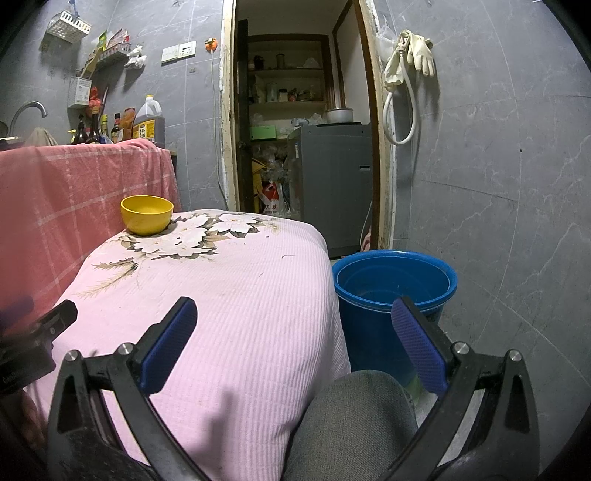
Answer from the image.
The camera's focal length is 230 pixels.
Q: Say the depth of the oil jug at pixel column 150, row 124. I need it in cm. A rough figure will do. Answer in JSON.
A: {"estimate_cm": 66}
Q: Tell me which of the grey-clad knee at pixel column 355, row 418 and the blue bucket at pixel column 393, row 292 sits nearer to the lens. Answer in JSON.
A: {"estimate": "grey-clad knee"}
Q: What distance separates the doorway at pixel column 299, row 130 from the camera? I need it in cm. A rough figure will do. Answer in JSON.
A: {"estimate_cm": 124}
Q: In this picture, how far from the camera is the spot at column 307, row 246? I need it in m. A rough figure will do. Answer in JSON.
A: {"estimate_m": 0.42}
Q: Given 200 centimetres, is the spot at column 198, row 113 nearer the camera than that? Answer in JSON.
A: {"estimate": true}
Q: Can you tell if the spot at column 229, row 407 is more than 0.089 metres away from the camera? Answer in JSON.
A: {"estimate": true}
